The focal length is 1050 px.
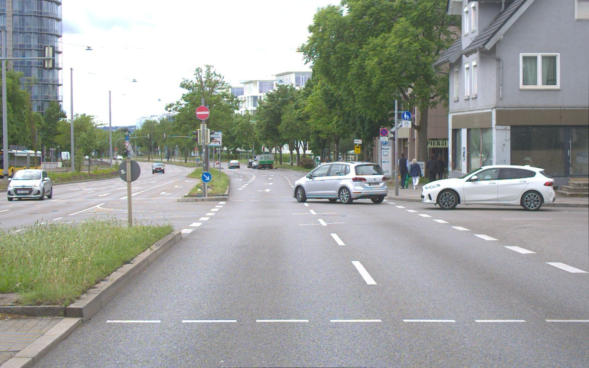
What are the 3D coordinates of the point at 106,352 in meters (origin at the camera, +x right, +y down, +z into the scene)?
(-1.50, 1.38, 8.48)

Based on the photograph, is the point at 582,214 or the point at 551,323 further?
the point at 582,214

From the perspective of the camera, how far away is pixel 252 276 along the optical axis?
13.9 meters

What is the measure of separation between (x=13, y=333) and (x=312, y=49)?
180ft

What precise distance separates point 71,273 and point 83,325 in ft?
4.80

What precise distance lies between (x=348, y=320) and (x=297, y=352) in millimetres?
1816

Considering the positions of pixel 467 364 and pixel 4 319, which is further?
pixel 4 319

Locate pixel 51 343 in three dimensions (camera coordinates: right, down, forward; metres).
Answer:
(-1.96, 1.32, 8.56)

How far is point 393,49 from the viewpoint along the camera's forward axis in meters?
59.0

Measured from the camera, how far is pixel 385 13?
60.4m

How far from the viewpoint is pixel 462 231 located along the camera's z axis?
23.3 m

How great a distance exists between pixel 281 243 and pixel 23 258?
22.9ft

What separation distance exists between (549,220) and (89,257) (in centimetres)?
1854

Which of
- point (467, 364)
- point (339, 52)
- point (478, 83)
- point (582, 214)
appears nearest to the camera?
point (467, 364)

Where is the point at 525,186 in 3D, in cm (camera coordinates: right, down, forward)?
(750, 19, 3377)

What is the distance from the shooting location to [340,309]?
10.9m

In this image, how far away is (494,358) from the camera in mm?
8322

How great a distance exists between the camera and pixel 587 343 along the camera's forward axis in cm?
901

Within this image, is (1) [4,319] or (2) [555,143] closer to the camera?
(1) [4,319]

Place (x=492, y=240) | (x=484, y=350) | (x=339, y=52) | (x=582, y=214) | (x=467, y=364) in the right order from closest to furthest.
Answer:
(x=467, y=364) < (x=484, y=350) < (x=492, y=240) < (x=582, y=214) < (x=339, y=52)

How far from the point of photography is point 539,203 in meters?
33.8

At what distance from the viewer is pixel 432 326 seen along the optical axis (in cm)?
995

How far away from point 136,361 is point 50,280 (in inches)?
122
